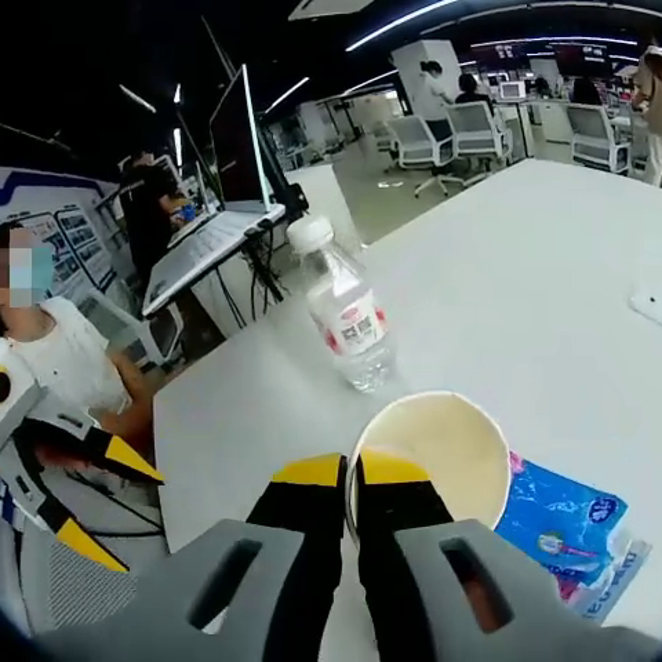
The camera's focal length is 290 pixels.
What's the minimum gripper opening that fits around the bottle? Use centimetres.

5.3 cm

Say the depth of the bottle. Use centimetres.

22.3 cm

